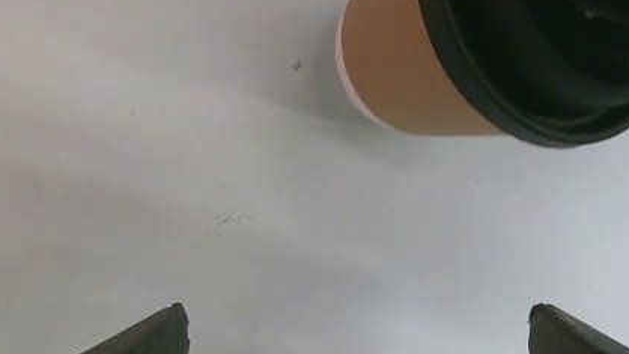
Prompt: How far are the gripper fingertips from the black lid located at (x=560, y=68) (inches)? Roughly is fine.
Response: 3 inches

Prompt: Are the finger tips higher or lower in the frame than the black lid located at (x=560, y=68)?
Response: lower

